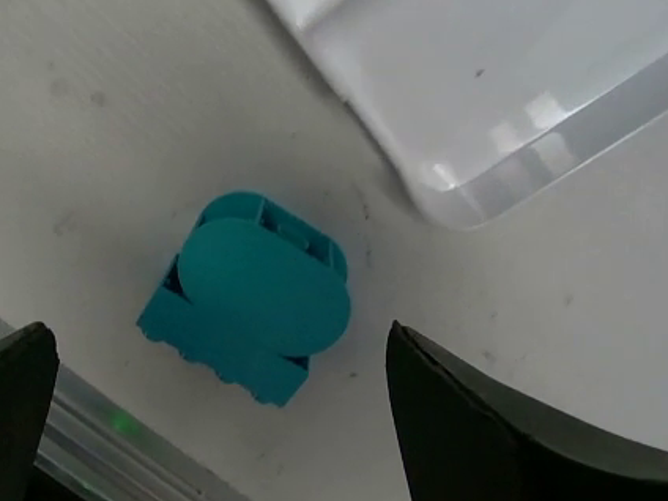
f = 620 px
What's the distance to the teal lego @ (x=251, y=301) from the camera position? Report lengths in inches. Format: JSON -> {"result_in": 8.5}
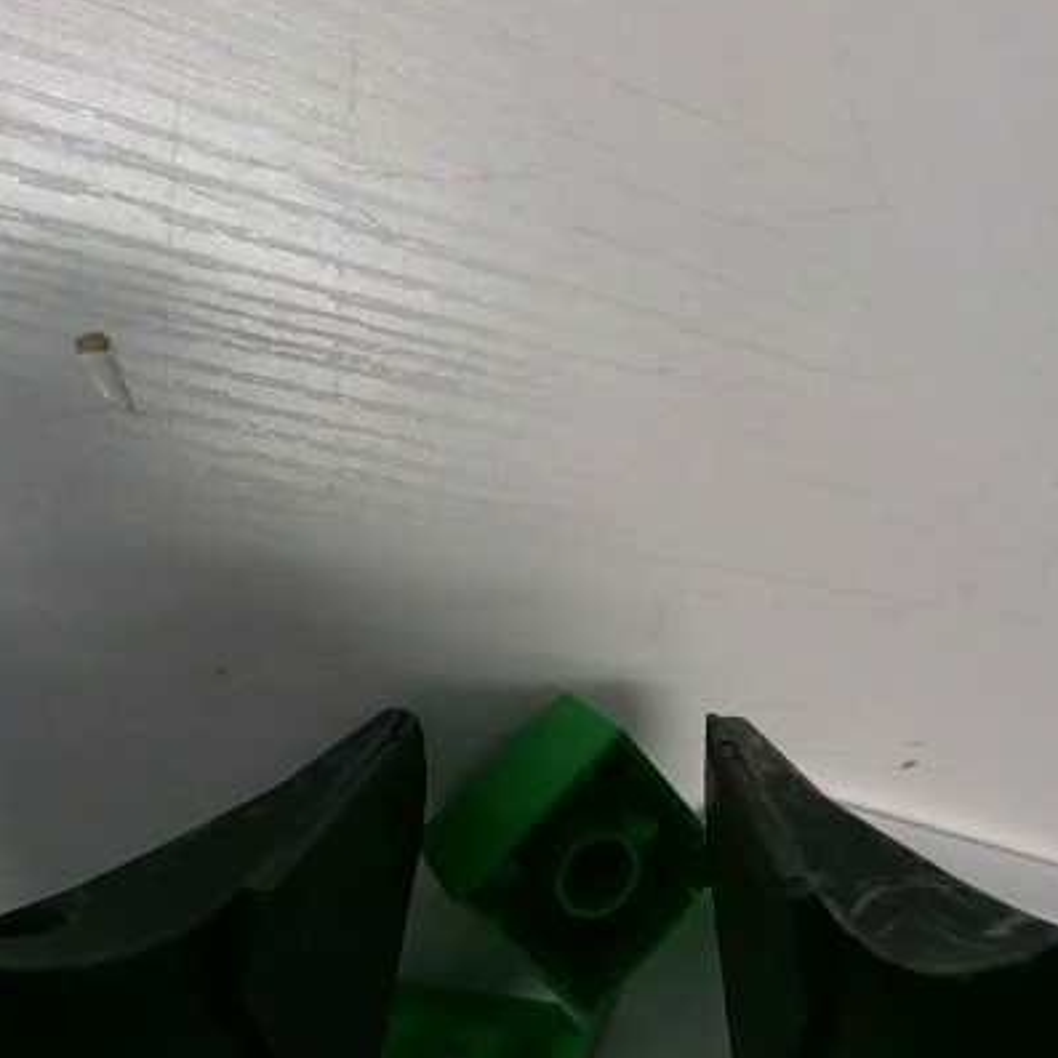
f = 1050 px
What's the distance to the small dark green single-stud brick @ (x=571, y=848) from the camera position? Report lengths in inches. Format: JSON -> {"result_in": 5.5}
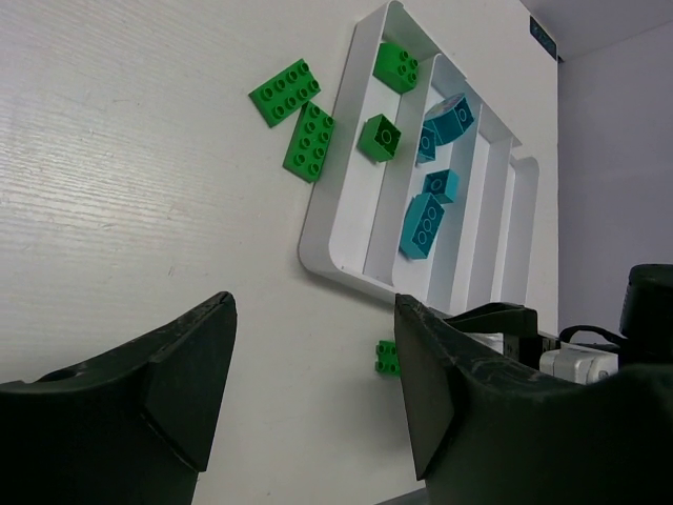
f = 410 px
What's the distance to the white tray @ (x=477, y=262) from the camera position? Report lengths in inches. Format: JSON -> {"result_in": 20.4}
